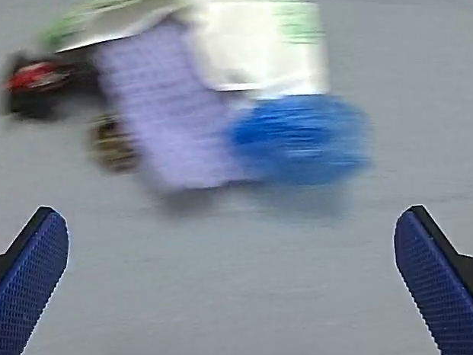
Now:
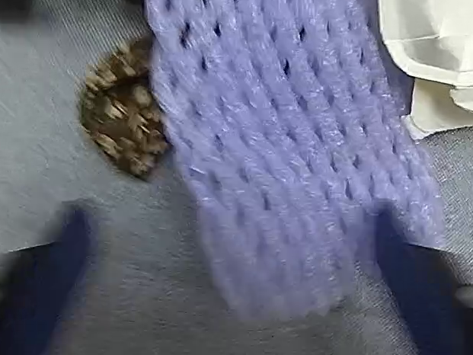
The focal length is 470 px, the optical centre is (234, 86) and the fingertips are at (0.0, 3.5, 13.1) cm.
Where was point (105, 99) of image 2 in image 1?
[97, 140]
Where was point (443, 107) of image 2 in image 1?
[256, 99]
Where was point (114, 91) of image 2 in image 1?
[99, 134]
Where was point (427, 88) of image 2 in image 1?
[244, 93]
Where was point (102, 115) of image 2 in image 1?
[98, 148]
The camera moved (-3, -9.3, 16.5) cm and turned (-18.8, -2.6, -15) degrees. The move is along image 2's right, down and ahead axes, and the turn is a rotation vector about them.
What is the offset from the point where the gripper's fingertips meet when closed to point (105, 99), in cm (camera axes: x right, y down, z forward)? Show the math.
Same point in image 1: (97, 140)
Lens distortion: small
Corrected for the turn = (97, 140) rotated by (18.8, 2.6, 15) degrees = (127, -50)
Shift in y = -50 - 99 = -149 px
Pixels from centre = -50 - 86 = -136 px
Depth = (focal length * move down - pixels from centre * move ahead) / shift = (470 * (-9.3) - (-136) * 16.5) / (-149) = (-4371 - (-2244)) / (-149) = -2127 / (-149) = 14.3 cm
Right of the camera = (x - centre x) * depth / focal length = (105 - 234) * 14.3 / 470 = -3.9 cm
Down from the camera = (y - centre y) * depth / focal length = (99 - 86) * 14.3 / 470 = 0.4 cm
Offset = (right, down, depth) - fingertips = (-3.9, 0.4, 14.3) - (0.0, 3.5, 13.1) = (-3.9, -3.1, 1.2) cm
Would the fingertips close on that exact spot? no
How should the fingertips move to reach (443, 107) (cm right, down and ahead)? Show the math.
Same point in image 1: (256, 99)
Lens distortion: large, but it mostly cancels out here
Corrected for the turn = (256, 99) rotated by (18.8, 2.6, 15) degrees = (295, -49)
Shift in y = -49 - 107 = -156 px
Pixels from centre = -49 - 86 = -135 px
Depth = (focal length * move down - pixels from centre * move ahead) / shift = (470 * (-9.3) - (-135) * 16.5) / (-156) = (-4371 - (-2227.5)) / (-156) = -2143.5 / (-156) = 13.7 cm
Right of the camera ~ 6.6 cm
Down from the camera ~ 0.7 cm
Offset = (right, down, depth) - fingertips = (6.6, 0.7, 13.7) - (0.0, 3.5, 13.1) = (6.6, -2.8, 0.6) cm
Would the fingertips close on that exact spot? no
